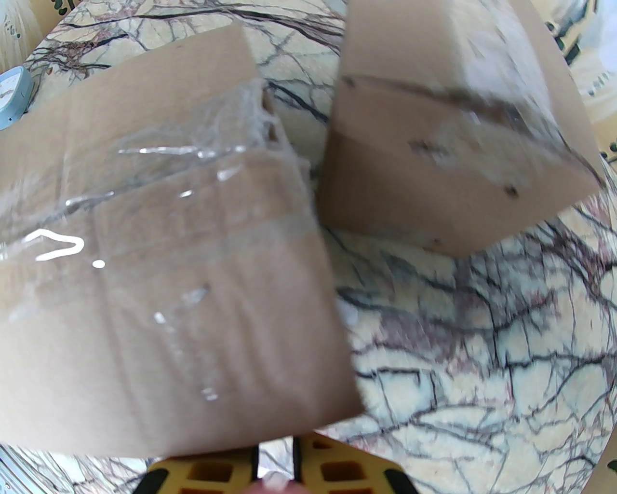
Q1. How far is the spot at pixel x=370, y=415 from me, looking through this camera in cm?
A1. 21.6

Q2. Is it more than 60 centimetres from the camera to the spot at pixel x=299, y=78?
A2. No

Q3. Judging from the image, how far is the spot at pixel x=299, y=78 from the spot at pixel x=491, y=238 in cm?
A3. 22.2

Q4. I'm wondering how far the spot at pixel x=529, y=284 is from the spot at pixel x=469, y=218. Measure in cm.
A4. 15.5

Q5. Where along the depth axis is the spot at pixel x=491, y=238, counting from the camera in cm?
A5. 17.3

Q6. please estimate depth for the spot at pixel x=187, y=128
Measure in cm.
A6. 7.7

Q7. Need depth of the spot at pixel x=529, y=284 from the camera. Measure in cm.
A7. 22.8

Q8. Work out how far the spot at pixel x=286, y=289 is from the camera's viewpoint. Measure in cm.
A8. 6.7

